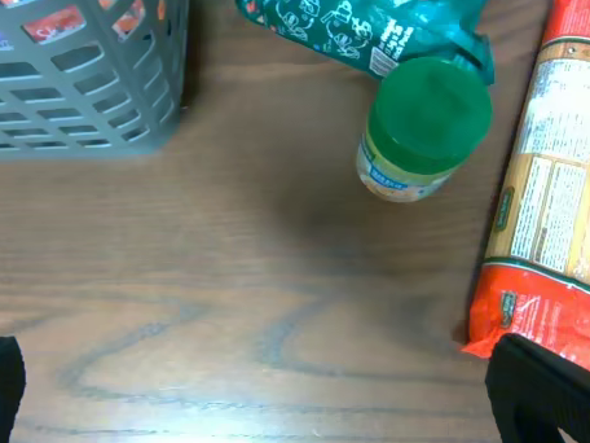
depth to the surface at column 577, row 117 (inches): 12.0
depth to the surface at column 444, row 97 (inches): 9.7
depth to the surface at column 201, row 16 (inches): 14.3
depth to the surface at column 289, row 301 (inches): 11.6
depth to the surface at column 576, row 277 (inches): 10.6
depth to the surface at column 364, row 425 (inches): 10.8
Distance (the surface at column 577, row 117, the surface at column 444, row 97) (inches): 4.8
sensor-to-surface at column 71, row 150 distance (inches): 11.4
